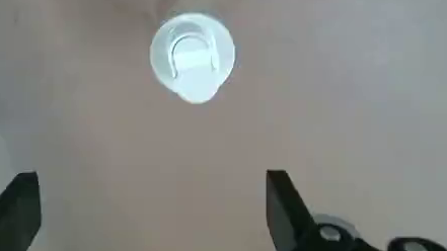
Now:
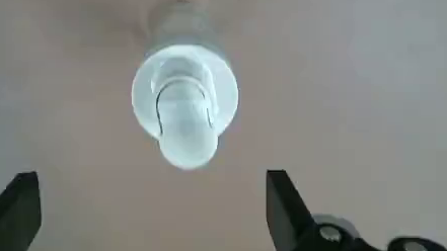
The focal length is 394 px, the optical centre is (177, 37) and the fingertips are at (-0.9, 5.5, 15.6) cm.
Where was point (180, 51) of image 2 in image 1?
[188, 17]
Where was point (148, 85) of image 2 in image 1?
[163, 45]
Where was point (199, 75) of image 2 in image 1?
[204, 33]
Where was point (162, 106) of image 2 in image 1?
[177, 57]
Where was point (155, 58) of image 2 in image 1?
[167, 25]
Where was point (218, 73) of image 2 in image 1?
[219, 34]
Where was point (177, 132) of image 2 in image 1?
[190, 74]
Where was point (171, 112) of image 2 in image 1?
[184, 60]
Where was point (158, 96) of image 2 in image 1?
[173, 49]
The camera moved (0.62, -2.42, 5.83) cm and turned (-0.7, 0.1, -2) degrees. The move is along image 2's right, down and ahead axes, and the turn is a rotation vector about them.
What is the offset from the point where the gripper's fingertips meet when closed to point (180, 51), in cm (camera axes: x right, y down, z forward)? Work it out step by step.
Same point in image 1: (188, 17)
Lens distortion: small
Without the rotation = (188, 17) rotated by (0.7, -0.1, 2) degrees = (188, 13)
Parallax in y = 13 − 51 = -38 px
Pixels from centre = 13 − 37 = -24 px
Depth = (focal length × move down − pixels from centre × move ahead) ÷ parallax = (394 × (-2.42) − (-24) × 5.83) ÷ (-38) = (-953.48 − (-139.92)) ÷ (-38) = -813.56 ÷ (-38) = 21.4 cm
Right of the camera = (x − centre x) × depth ÷ focal length = (180 − 177) × 21.4 ÷ 394 = 0.2 cm
Down from the camera = (y − centre y) × depth ÷ focal length = (51 − 37) × 21.4 ÷ 394 = 0.8 cm
Offset = (right, down, depth) − fingertips = (0.2, 0.8, 21.4) − (-0.9, 5.5, 15.6) = (1.1, -4.7, 5.8) cm
Would closing now pinch that exact spot? no
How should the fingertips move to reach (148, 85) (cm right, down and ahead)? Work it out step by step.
Same point in image 1: (163, 45)
Lens distortion: small
Without the rotation = (163, 45) rotated by (0.7, -0.1, 2) degrees = (162, 40)
Parallax in y = 40 − 85 = -45 px
Pixels from centre = 40 − 37 = 3 px
Depth = (focal length × move down − pixels from centre × move ahead) ÷ parallax = (394 × (-2.42) − 3 × 5.83) ÷ (-45) = (-953.48 − 17.49) ÷ (-45) = -970.97 ÷ (-45) = 21.6 cm
Right of the camera = (x − centre x) × depth ÷ focal length = (148 − 177) × 21.6 ÷ 394 = -1.6 cm
Down from the camera = (y − centre y) × depth ÷ focal length = (85 − 37) × 21.6 ÷ 394 = 2.6 cm
Offset = (right, down, depth) − fingertips = (-1.6, 2.6, 21.6) − (-0.9, 5.5, 15.6) = (-0.7, -2.9, 6.0) cm
Would closing now pinch that exact spot? no
